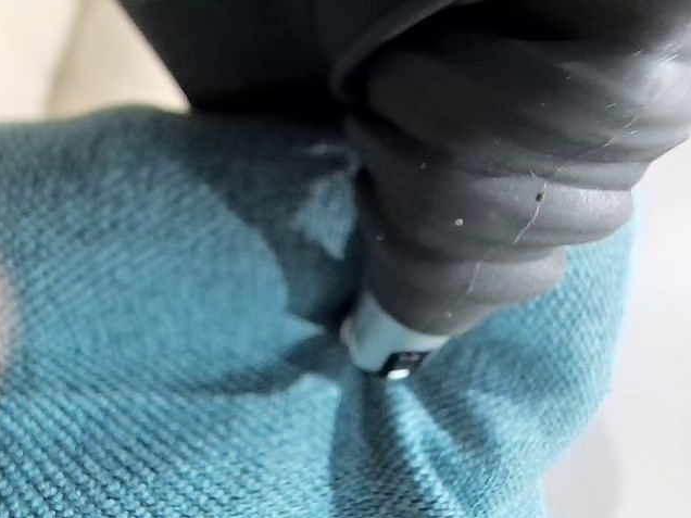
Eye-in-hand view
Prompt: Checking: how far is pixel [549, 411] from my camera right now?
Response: about 0.085 m

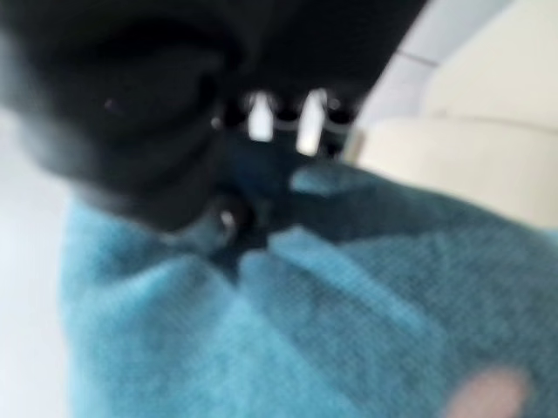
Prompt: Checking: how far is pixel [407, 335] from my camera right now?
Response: about 0.082 m

